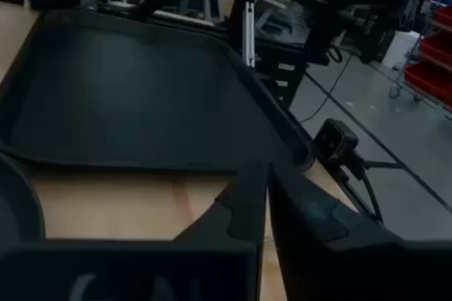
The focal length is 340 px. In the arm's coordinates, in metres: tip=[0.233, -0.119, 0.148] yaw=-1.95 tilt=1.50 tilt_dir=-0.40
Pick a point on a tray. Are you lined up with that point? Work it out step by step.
Tray: pixel (128, 93)
Going straight down, the gripper lands: below the picture
Offset right in the picture ≈ -0.126 m
Offset up in the picture ≈ 0.329 m
Picture right, in the arm's axes = (cos(yaw), sin(yaw)) = (cos(-1.95), sin(-1.95)) = (-0.370, -0.929)
Picture up, in the arm's axes = (-sin(yaw), cos(yaw)) = (0.929, -0.370)
Move = offset right × picture right + offset up × picture up = -0.126 × (-0.370, -0.929) + 0.329 × (0.929, -0.370) = (0.352, -0.005) m
Target = tip + move = (0.233, -0.119) + (0.352, -0.005) = (0.585, -0.124) m
Distance to move = √(0.352² + (-0.005)²) = 0.352 m
Lined up (within 0.02 m)? 0.352 ≥ 0.02, so no
